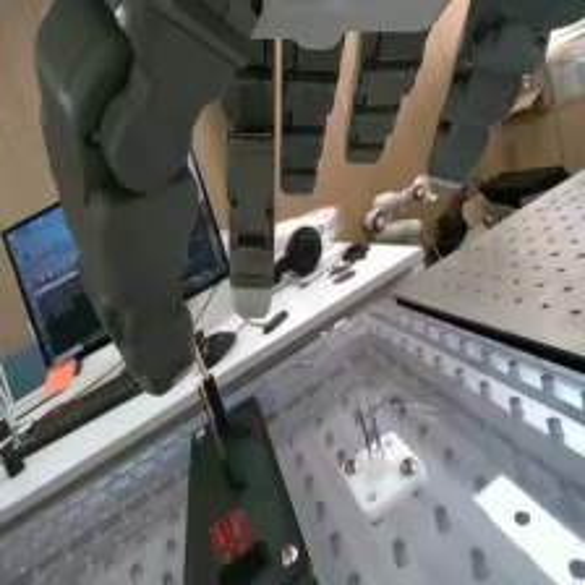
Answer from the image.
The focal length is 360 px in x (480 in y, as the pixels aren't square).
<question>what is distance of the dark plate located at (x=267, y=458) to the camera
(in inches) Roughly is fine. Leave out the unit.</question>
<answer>11</answer>
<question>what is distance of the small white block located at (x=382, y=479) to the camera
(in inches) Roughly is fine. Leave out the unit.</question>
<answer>8</answer>
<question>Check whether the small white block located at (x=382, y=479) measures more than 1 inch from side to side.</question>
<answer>Yes</answer>
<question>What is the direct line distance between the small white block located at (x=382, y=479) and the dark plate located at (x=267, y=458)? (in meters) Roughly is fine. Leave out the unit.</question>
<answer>0.10</answer>
